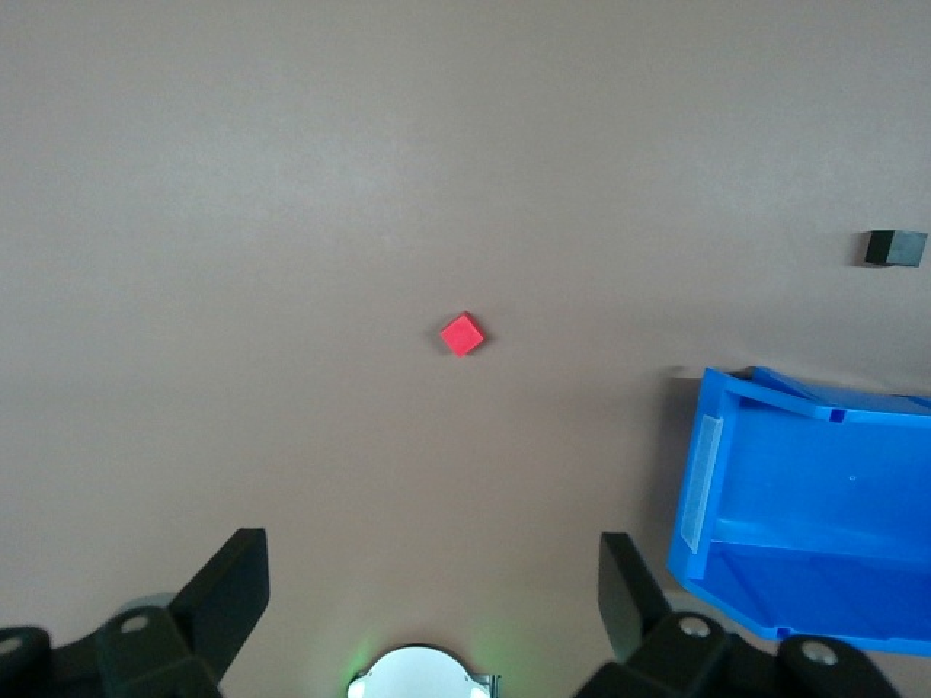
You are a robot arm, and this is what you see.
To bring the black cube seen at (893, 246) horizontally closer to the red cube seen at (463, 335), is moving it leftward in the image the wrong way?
No
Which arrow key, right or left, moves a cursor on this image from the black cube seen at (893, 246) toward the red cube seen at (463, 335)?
Left
